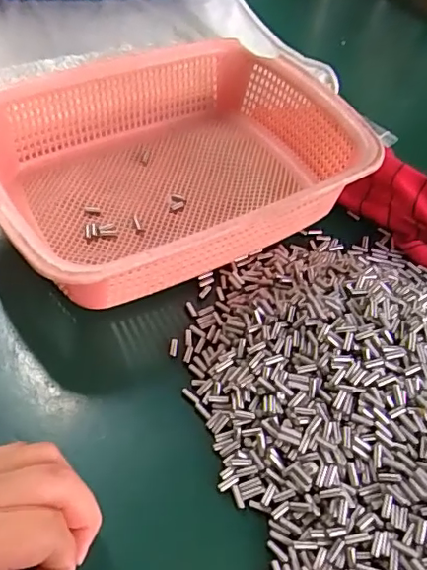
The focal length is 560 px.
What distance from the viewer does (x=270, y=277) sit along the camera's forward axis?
1.404 feet

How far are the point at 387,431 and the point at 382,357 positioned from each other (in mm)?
49

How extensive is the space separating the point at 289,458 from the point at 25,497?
150 millimetres

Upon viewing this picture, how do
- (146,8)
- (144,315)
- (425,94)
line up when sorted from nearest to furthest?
(144,315)
(146,8)
(425,94)

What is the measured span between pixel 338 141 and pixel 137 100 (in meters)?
0.19

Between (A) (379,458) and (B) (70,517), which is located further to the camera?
(A) (379,458)

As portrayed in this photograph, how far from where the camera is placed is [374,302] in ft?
1.30

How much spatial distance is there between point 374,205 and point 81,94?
271 millimetres

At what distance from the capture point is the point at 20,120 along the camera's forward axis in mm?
453

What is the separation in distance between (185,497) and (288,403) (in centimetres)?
8.3

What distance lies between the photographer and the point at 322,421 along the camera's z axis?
346 millimetres

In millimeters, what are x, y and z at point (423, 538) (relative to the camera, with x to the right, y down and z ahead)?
(114, 138, 310)

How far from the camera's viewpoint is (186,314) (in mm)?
406

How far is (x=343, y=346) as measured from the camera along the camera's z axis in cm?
37.1

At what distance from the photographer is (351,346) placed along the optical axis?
37.2cm

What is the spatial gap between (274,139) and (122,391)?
29.5 cm

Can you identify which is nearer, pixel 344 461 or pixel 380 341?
pixel 344 461

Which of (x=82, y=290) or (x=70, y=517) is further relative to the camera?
(x=82, y=290)

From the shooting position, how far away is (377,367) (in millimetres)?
363

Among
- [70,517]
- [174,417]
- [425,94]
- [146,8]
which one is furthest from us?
[425,94]

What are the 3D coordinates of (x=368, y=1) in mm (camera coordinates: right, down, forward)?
(247, -453, 871)

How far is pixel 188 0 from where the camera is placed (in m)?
0.74

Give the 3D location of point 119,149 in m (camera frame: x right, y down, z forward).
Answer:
(-0.087, -0.126, 0.511)
